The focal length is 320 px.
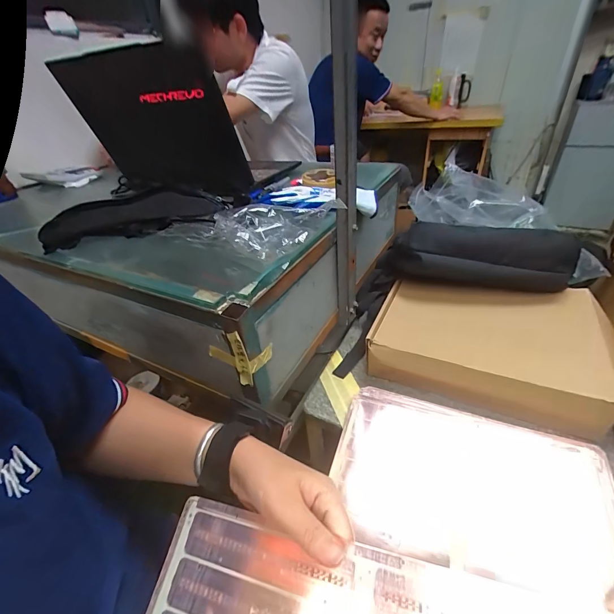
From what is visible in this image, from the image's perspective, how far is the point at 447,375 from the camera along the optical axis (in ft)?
1.540

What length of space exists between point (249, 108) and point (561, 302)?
996mm

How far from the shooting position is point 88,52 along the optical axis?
21.05 inches

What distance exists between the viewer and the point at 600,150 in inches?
70.34

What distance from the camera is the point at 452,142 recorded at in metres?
1.726

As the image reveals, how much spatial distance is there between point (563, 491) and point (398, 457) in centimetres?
19.0

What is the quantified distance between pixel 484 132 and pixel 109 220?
1.785 metres

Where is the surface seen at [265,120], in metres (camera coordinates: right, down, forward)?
(-0.131, -0.585, 0.995)

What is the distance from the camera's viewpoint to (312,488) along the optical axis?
26.0cm

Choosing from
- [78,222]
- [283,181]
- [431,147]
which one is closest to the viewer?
[78,222]

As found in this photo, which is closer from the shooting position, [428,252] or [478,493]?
[478,493]

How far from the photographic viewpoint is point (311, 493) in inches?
10.12

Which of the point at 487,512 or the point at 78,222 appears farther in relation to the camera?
the point at 78,222

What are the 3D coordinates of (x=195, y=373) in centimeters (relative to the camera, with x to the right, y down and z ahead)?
(-15.9, 9.5, 45.1)

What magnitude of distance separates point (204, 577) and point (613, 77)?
2.622 m

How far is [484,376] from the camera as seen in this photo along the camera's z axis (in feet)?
1.466

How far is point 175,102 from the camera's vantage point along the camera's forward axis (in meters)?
0.552

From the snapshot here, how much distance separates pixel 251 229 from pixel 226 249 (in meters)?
0.072

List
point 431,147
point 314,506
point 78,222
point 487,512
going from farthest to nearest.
point 431,147 → point 78,222 → point 487,512 → point 314,506

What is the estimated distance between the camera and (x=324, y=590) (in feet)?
0.729

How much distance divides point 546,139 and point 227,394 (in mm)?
2525

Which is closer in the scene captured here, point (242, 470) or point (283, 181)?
point (242, 470)

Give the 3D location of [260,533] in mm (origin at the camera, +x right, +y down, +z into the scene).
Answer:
(-37, 179, 250)
